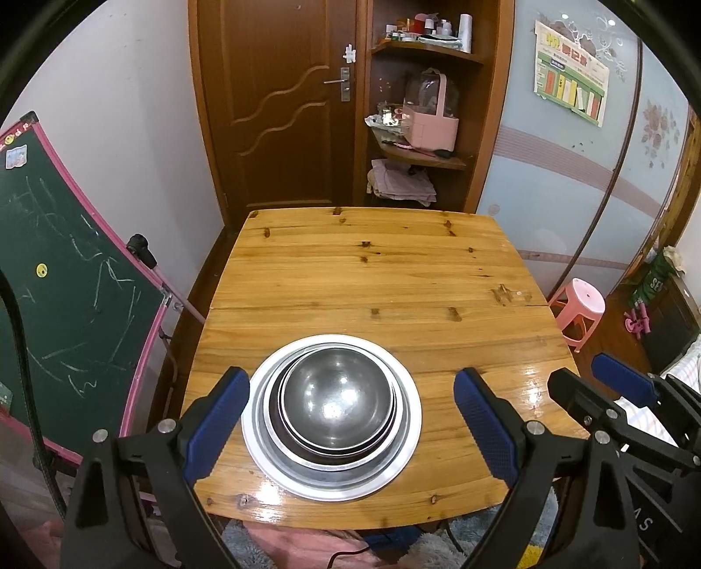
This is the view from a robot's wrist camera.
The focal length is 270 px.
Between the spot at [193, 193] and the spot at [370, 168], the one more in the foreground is the spot at [193, 193].
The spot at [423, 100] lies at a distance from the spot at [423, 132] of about 12.8cm.
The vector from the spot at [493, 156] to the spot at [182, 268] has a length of 142.8cm.
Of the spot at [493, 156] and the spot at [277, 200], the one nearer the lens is the spot at [493, 156].
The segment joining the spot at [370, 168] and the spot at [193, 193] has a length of 98.2cm.
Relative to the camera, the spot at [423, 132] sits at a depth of 82.8cm.
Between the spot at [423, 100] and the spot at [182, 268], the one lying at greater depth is the spot at [182, 268].
